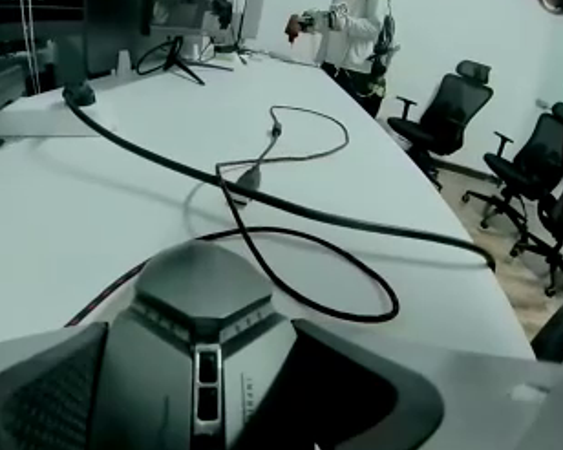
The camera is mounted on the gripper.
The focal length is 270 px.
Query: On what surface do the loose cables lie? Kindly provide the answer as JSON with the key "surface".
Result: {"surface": "white tabletop"}
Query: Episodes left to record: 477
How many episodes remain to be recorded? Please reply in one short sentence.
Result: There are 477 episodes left to record.
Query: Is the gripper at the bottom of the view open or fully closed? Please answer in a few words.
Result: Open, with its fingers apart.
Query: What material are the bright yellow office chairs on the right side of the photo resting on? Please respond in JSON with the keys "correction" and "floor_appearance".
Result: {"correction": "The office chairs on the right are black, not bright yellow.", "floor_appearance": "light brown, wood-like floor"}
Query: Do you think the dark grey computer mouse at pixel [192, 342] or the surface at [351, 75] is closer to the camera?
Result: the dark grey computer mouse at pixel [192, 342]
